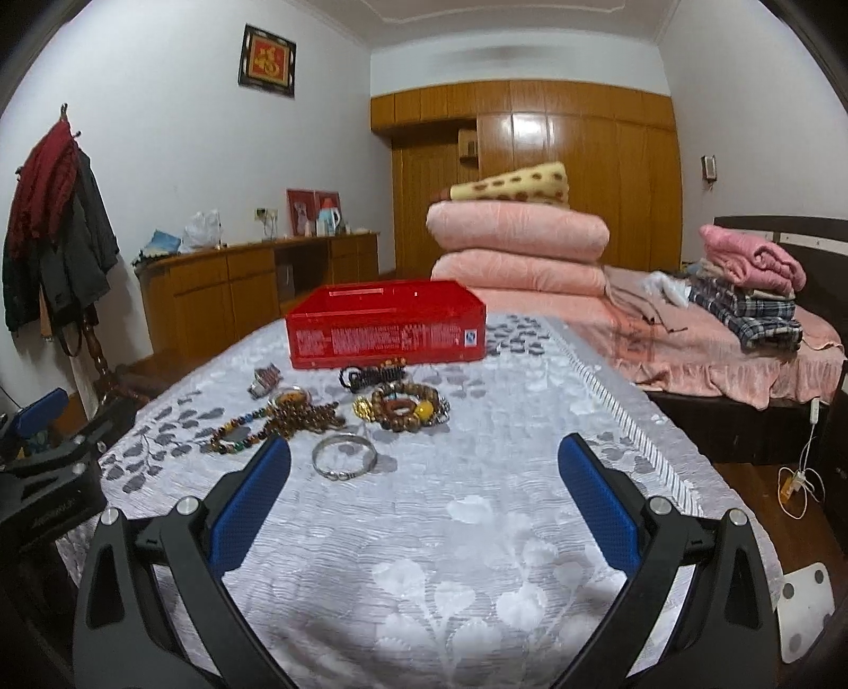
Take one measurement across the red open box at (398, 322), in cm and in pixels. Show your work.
Actual size ≈ 24.0 cm
Edges: (286, 328), (486, 318)
Apparent size = √((486 − 286)² + (328 − 318)²) = 200 px
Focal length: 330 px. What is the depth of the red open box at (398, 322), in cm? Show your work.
Distance = focal length × actual size ÷ apparent size = 330 × 24.0 ÷ 200 = 39.6 cm
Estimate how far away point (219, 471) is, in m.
0.200
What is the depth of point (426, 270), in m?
4.153
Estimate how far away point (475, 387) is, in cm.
33.5
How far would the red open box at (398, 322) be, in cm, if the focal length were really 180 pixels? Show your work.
Distance = focal length × actual size ÷ apparent size = 180 × 24.0 ÷ 200 = 21.6 cm
